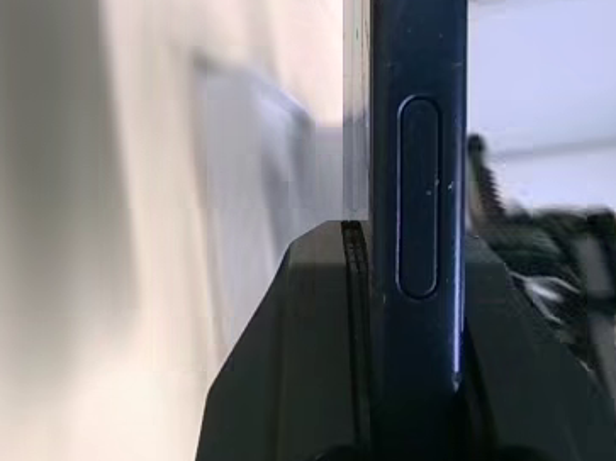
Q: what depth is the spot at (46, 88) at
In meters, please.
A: 0.159 m, roughly.
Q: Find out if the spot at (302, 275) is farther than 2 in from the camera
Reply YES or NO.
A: YES
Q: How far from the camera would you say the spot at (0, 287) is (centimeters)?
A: Roughly 13.5 cm.
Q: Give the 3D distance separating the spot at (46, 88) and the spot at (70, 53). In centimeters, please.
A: Approximately 1.7 cm.
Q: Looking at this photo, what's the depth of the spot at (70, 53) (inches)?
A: Estimated at 6.7 in.
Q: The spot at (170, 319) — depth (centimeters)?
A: Around 21.0 cm.
